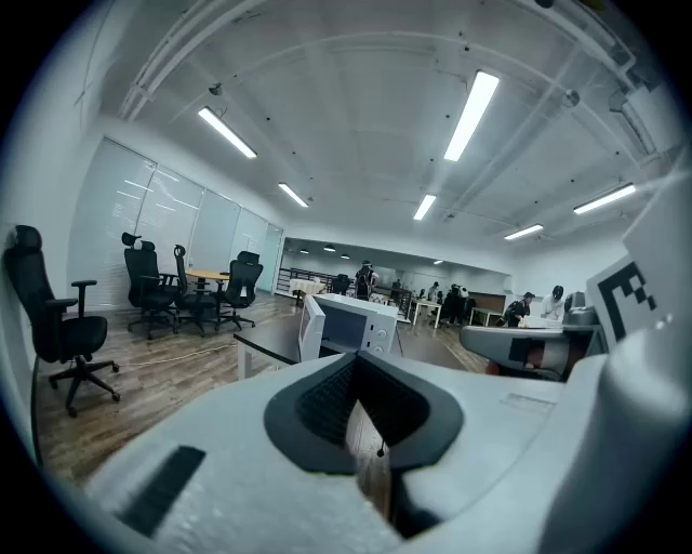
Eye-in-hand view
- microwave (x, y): (x=362, y=326)
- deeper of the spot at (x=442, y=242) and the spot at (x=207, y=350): the spot at (x=442, y=242)
